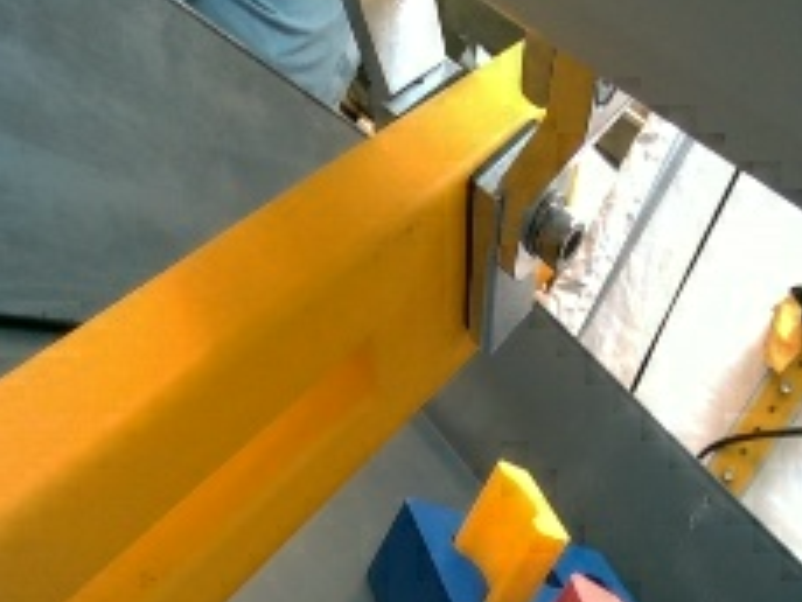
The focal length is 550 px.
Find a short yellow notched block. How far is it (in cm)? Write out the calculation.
Position in the image: (513, 533)
Endpoints: (468, 518), (552, 569)
Span in the image = √((552 - 468)² + (569 - 518)²) = 98 px
Physical span ≈ 5.6 cm
Distance = focal length · physical span / span in the image = 550 · 5.6 / 98 = 31.4 cm
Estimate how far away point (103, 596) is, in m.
0.095
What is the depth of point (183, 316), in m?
0.086
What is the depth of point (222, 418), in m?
0.089
